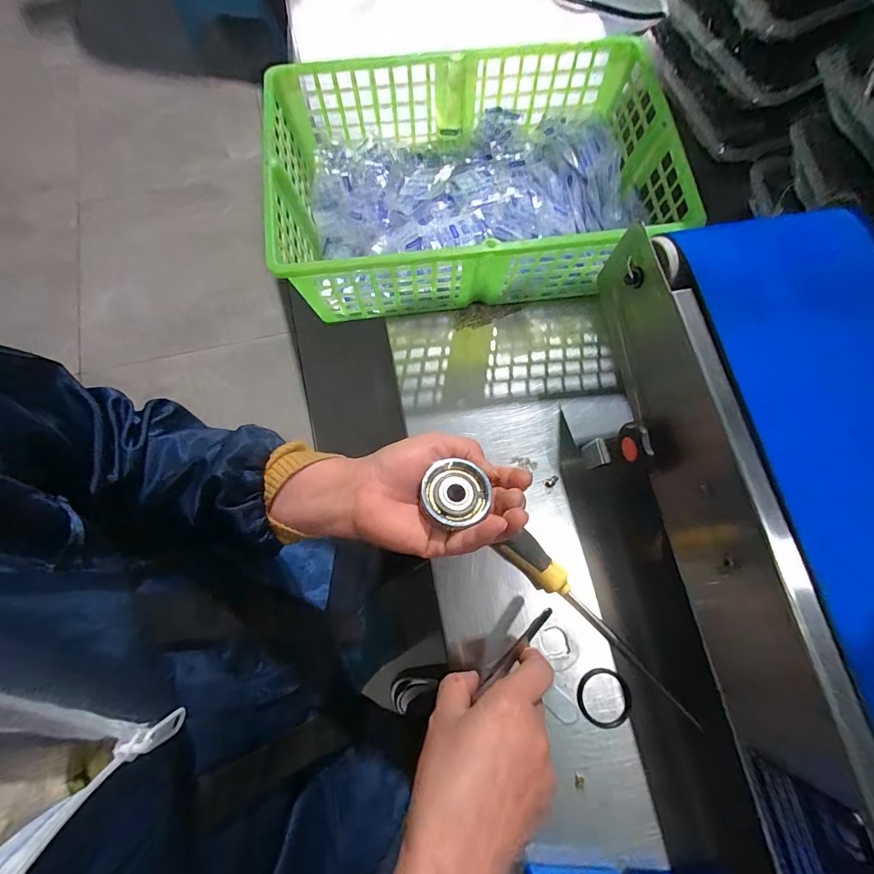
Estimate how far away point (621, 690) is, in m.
0.313
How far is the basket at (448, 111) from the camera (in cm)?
37.8
